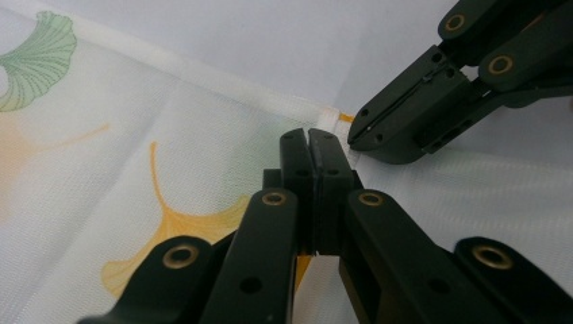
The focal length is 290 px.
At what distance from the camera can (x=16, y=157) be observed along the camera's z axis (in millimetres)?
117

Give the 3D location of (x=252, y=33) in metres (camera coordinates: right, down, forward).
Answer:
(-0.017, -0.062, 0.139)

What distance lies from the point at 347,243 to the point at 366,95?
0.258 feet

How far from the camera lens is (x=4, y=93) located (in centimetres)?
12.8

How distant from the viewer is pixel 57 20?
143mm

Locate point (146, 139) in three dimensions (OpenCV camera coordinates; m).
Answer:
(-0.057, -0.009, 0.118)

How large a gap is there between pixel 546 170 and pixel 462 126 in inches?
2.02

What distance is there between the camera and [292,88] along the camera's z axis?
12.8cm

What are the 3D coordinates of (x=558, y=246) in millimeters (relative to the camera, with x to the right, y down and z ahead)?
(94, 29, 101)

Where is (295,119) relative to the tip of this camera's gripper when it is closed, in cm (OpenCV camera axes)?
(-0.6, -1.9, 0.6)

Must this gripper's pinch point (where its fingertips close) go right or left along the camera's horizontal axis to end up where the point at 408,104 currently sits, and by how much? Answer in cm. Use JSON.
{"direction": "right", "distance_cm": 2.8}

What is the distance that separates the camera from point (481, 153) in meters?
0.114

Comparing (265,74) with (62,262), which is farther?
(265,74)

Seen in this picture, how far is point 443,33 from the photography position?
0.092m

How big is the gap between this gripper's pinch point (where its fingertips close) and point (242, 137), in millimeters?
30

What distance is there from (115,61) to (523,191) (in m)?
0.176

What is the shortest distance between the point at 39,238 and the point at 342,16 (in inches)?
6.21

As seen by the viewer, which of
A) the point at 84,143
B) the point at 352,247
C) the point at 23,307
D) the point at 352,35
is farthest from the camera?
the point at 352,35

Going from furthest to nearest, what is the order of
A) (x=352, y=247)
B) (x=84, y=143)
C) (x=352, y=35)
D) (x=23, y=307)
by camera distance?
(x=352, y=35), (x=84, y=143), (x=23, y=307), (x=352, y=247)

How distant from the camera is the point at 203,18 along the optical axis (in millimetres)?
143

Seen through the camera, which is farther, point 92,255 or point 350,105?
point 350,105

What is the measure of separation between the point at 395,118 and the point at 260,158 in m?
0.051

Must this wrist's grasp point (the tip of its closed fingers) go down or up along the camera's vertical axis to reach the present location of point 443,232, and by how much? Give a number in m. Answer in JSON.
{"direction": "down", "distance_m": 0.023}

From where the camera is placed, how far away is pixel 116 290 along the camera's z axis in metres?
0.097

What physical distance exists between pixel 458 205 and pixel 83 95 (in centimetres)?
15.9

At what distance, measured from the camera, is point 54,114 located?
124 millimetres

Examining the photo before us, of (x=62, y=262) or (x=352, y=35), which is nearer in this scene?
(x=62, y=262)
